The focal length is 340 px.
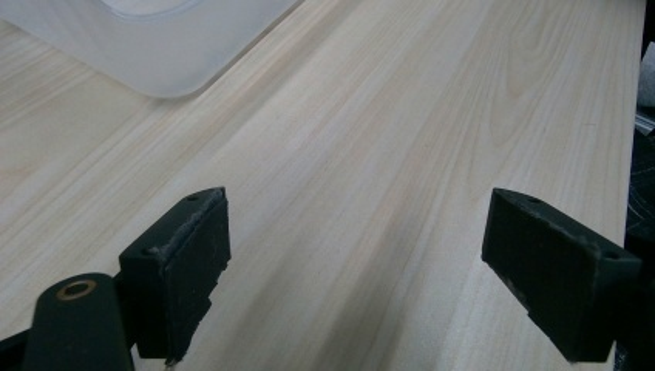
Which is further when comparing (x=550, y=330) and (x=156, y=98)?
(x=156, y=98)

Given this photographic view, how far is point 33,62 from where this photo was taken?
0.170 meters

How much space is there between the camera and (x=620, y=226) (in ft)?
0.519

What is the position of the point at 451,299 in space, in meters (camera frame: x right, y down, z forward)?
(0.049, 0.045, 0.133)

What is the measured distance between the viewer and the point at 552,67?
213 millimetres

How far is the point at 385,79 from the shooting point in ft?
0.627

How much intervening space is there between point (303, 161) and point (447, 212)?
70 mm

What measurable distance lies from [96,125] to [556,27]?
0.970 ft

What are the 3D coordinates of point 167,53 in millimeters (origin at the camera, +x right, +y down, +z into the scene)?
(-65, -54, 135)

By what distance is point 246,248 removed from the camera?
0.134 meters

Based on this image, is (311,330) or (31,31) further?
(31,31)

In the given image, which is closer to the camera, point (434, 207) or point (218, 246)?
point (218, 246)

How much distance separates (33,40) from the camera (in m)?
0.176

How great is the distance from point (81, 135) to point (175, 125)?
1.61 inches

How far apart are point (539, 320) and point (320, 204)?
0.091 m

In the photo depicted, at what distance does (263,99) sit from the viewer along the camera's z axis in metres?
0.174

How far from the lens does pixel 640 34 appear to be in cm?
24.1
